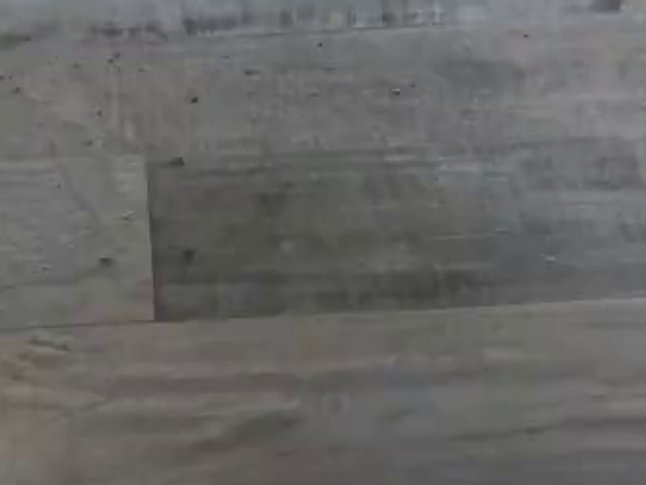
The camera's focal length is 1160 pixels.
Question: From the camera's point of view, is pixel 404,418 more than 34 cm away? Write 1 for yes and 0 for no.
Answer: 1

Question: How distant is pixel 404,418 from pixel 272,253 in cm?
Answer: ~10.6 cm

Question: How much distance lies between pixel 524,425 and pixel 627,115, point to point in cm?
Answer: ~16.2 cm

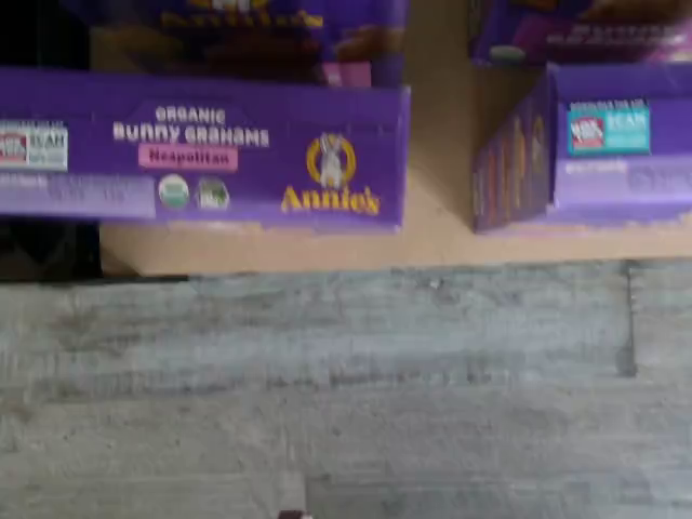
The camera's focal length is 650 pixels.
Question: From the camera's point of view, is pixel 639,273 more than 70 cm away? Write 1 for yes and 0 for no.
Answer: 0

Question: How distant is pixel 494,148 from pixel 639,273 in cm?
Answer: ~20.9 cm

Question: How much distance lies between pixel 110,80 and pixel 16,133, point to point in cm?
Answer: ~3.5 cm

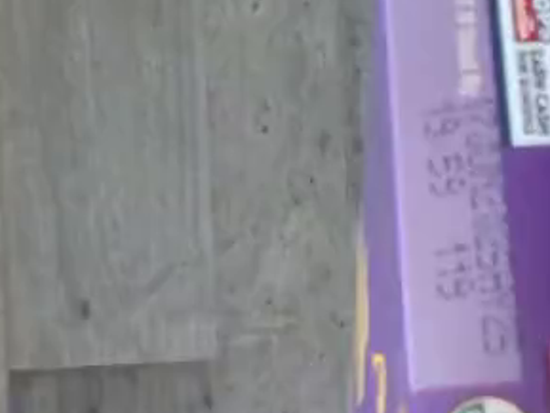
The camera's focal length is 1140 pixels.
Question: From the camera's point of view, is pixel 179,136 more than 60 cm away? Write 1 for yes and 0 for no.
Answer: 0

Question: How distant is pixel 69,67 from pixel 179,136 in cm?
Answer: ~5.4 cm

Question: How much distance lies between pixel 170,59 and pixel 195,122, point to point in cm?
Answer: ~2.8 cm

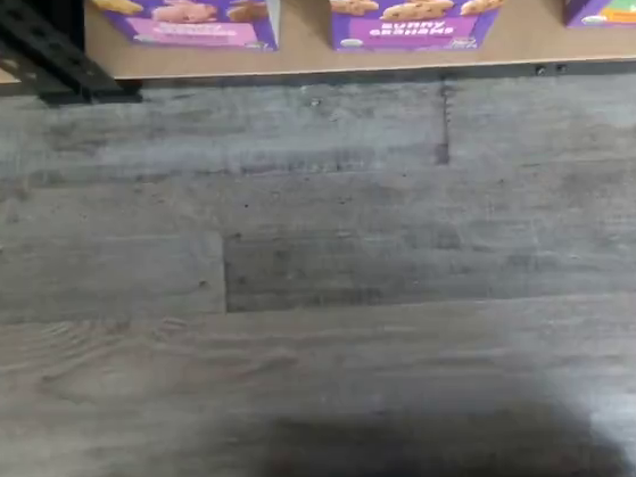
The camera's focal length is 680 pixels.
Question: From the camera's point of view, is pixel 211,271 more than 100 cm away? Write 1 for yes and 0 for no.
Answer: 0

Question: How distant is pixel 273,163 from pixel 378,276 in cm?
Answer: ~16.2 cm

Question: How much distance lies between pixel 592,311 and pixel 411,330, point to point in cm?
Answer: ~18.4 cm

